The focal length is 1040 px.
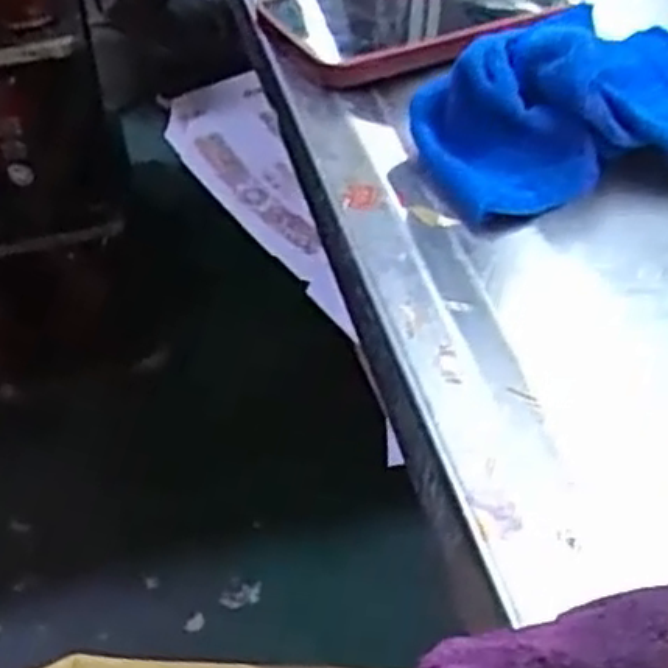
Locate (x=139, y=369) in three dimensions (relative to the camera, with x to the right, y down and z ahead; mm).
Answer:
(-230, 43, 1243)

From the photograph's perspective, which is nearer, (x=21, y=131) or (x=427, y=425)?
(x=427, y=425)

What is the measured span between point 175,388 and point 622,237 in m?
0.88

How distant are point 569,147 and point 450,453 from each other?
7.11 inches

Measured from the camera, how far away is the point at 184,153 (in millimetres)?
946

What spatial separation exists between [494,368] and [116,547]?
3.270 feet

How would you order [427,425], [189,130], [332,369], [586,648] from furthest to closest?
[332,369], [189,130], [427,425], [586,648]

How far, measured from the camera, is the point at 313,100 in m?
0.52

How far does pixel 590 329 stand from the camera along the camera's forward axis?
399 millimetres

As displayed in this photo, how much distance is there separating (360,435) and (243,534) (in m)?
0.19

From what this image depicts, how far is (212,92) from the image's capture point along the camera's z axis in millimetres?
1011

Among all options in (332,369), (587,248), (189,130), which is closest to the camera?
(587,248)

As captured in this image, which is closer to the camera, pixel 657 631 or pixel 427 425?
pixel 657 631

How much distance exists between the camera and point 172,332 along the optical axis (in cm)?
122.1

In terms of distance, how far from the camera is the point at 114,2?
181.4 centimetres

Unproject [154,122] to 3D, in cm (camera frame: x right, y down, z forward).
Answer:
(-27.9, -33.0, 167.1)

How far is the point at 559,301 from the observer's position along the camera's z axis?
0.41m

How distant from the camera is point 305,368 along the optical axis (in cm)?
122.5

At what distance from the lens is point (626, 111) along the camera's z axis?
469mm

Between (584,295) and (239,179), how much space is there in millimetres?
547

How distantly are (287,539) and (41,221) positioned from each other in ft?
1.54

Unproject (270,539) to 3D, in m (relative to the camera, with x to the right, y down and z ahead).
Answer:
(-0.079, 0.254, 1.277)

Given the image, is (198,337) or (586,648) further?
(198,337)
